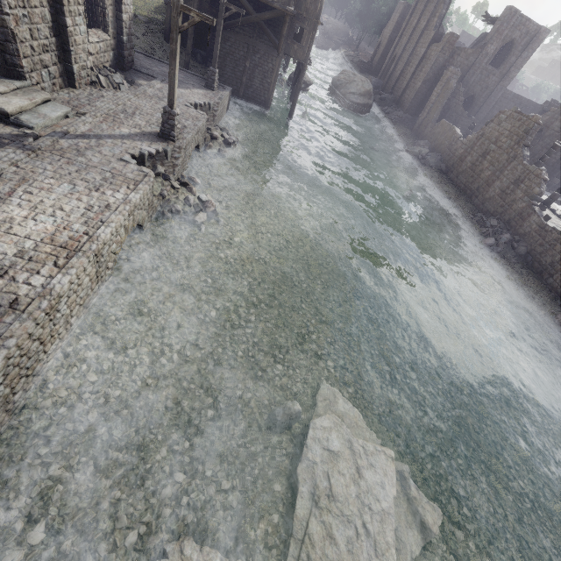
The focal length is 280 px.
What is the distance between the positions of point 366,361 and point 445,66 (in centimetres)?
4280

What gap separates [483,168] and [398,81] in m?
29.0

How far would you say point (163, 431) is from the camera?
272 inches

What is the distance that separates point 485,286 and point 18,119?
950 inches

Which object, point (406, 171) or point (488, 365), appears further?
point (406, 171)

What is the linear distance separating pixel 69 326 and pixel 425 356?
12887 mm

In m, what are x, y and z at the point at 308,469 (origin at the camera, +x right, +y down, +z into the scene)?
(0.72, 4.93, 7.32)

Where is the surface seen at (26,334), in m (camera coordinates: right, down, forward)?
(-5.07, 1.08, 5.61)

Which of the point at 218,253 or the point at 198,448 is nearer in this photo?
the point at 198,448

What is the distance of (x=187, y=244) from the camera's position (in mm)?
11320

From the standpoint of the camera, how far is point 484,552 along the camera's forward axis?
773 cm

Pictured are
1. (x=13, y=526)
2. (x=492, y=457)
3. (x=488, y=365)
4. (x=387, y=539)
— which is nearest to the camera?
(x=13, y=526)

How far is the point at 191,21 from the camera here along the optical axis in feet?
33.5

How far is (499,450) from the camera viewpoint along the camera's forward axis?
33.2 ft

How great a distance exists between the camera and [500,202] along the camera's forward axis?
75.7 feet

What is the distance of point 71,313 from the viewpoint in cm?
711

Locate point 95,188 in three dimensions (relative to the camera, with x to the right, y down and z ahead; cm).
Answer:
(-603, -298, 912)

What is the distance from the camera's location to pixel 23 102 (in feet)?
33.6

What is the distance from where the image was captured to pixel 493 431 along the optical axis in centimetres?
1062

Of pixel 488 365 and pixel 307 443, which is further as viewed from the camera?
pixel 488 365

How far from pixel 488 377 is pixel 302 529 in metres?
10.8

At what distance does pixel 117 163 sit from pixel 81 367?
7455 mm

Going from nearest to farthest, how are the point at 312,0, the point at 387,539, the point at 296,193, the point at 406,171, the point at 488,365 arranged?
the point at 387,539 → the point at 488,365 → the point at 296,193 → the point at 312,0 → the point at 406,171
